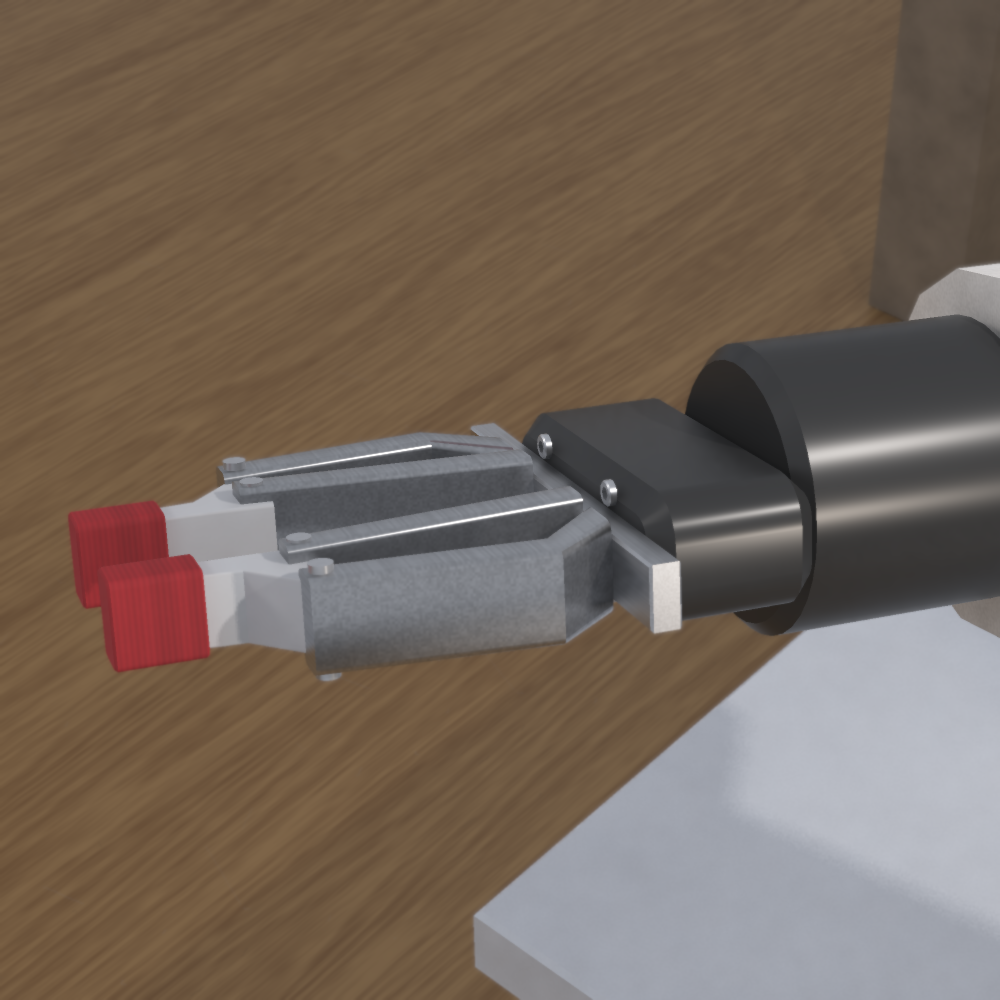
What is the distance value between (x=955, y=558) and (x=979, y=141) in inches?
61.18

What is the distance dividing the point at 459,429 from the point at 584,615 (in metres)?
1.569

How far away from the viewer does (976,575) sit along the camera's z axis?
0.428 m

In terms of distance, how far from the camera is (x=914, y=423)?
41.4 centimetres

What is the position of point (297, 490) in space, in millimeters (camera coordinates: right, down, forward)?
(-39, -2, 418)

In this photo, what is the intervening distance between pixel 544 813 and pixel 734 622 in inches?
10.07

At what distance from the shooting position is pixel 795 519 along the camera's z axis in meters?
0.396

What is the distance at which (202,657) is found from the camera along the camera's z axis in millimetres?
381

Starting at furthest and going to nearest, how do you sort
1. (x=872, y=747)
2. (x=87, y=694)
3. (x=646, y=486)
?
1. (x=87, y=694)
2. (x=872, y=747)
3. (x=646, y=486)

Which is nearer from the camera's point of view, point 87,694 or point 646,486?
point 646,486

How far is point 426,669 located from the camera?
1.713 metres

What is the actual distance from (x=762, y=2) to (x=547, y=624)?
2.310 metres

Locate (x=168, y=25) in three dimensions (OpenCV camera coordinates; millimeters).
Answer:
(-388, -556, 2562)

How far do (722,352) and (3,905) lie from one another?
1.210 m

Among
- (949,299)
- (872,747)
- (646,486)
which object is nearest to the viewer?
(646,486)

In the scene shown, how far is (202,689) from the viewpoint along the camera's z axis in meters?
1.699

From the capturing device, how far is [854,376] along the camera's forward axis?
41.7cm

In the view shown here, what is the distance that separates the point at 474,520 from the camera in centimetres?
39.4

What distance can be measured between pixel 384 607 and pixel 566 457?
7.0 centimetres

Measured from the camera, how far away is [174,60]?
98.24 inches

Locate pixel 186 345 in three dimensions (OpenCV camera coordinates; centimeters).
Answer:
(-29.5, -14.5, 205.8)

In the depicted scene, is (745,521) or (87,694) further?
(87,694)
